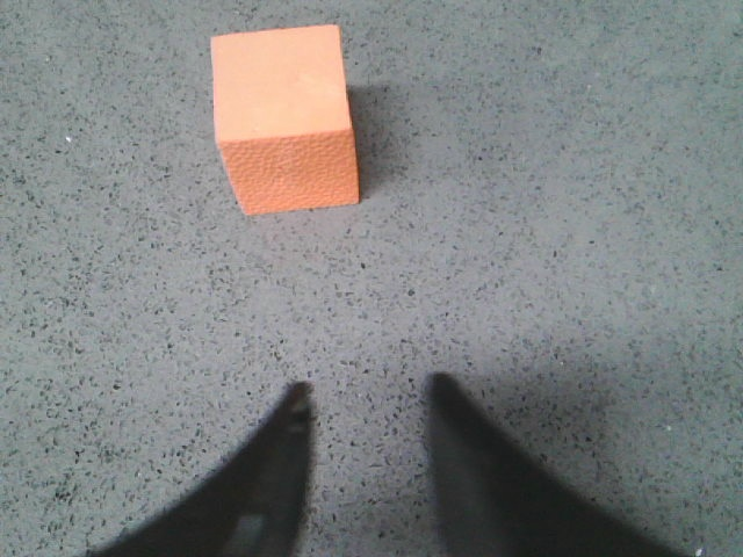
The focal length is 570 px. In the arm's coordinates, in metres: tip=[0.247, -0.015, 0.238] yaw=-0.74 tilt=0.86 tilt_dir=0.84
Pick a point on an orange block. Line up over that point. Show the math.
Orange block: at (282, 116)
Going straight down, the gripper lands at: (387, 500)
Error right in the image ≈ -0.041 m
Error up in the image ≈ 0.146 m
Image right, in the arm's axes = (cos(yaw), sin(yaw)) = (cos(-0.74), sin(-0.74)) = (0.738, -0.674)
Image up, in the arm's axes = (-sin(yaw), cos(yaw)) = (0.674, 0.738)
Move = error right · image right + error up · image up = -0.041 · (0.738, -0.674) + 0.146 · (0.674, 0.738) = (0.068, 0.135) m
Target = tip + move = (0.247, -0.015) + (0.068, 0.135) = (0.315, 0.120) m
Distance to move = √(0.068² + 0.135²) = 0.151 m
Lined up to begin with (within 0.02 m)? 0.151 ≥ 0.02, so no
